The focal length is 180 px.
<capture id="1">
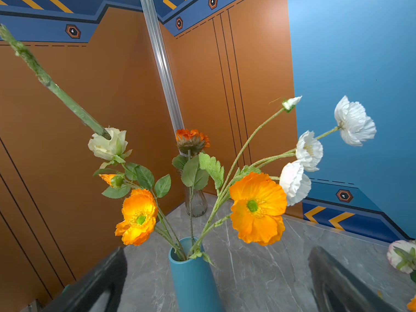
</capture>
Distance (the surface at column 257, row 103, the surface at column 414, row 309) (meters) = 0.618
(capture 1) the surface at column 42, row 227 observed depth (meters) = 0.670
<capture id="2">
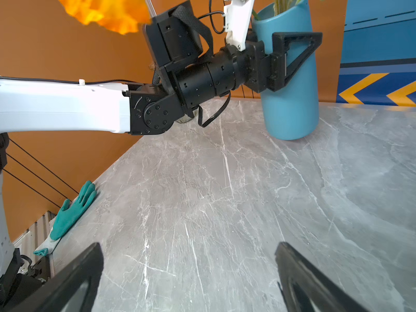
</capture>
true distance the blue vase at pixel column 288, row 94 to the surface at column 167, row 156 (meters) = 0.379
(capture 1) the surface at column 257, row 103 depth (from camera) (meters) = 0.680
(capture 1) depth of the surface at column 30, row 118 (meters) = 0.625
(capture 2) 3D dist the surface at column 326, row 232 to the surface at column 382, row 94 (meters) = 0.347
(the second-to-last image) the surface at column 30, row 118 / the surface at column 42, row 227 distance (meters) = 0.348
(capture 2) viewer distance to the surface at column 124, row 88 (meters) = 0.231
